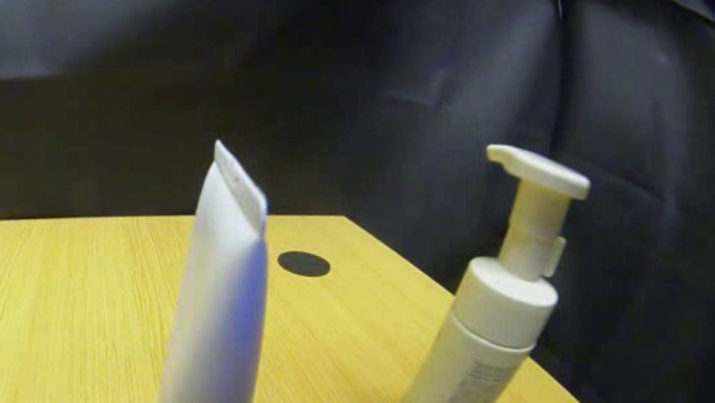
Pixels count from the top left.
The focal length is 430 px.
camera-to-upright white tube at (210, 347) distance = 89mm
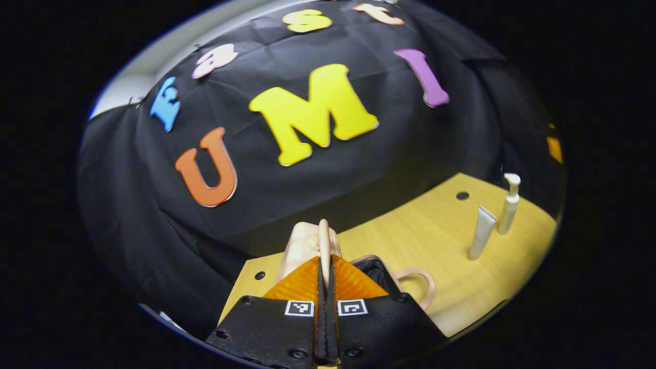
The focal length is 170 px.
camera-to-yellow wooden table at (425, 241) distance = 367mm
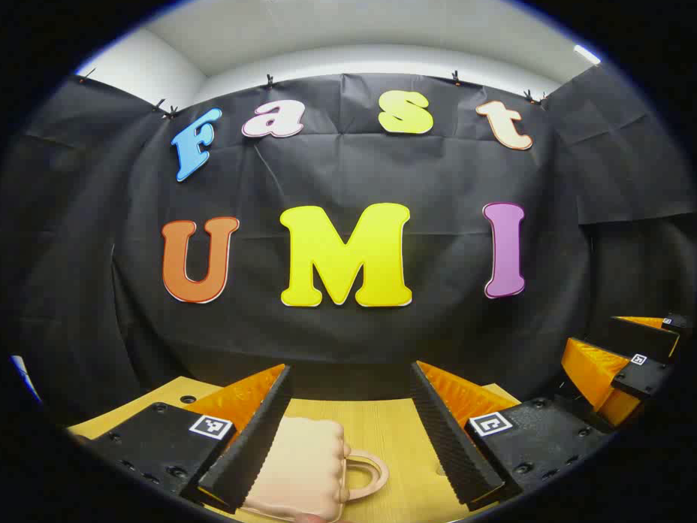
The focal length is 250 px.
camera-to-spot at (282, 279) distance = 576mm
